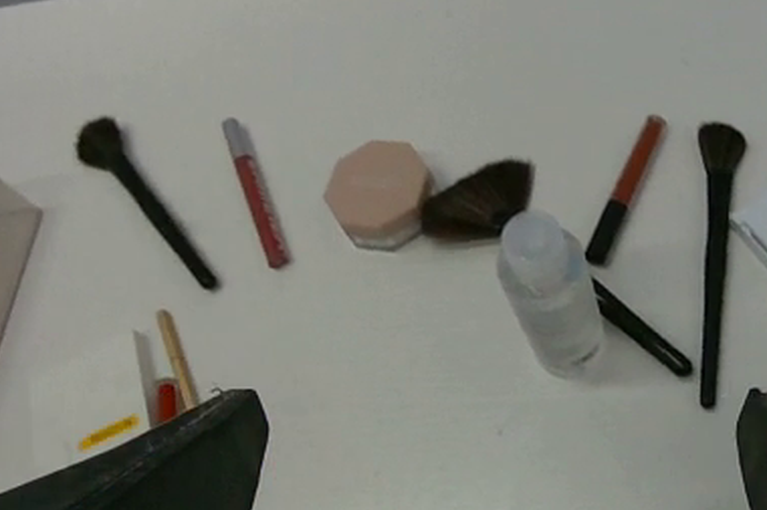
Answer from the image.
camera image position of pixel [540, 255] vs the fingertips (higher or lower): higher
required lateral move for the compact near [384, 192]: left
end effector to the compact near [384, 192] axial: 10.9 in
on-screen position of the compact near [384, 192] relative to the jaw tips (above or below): above
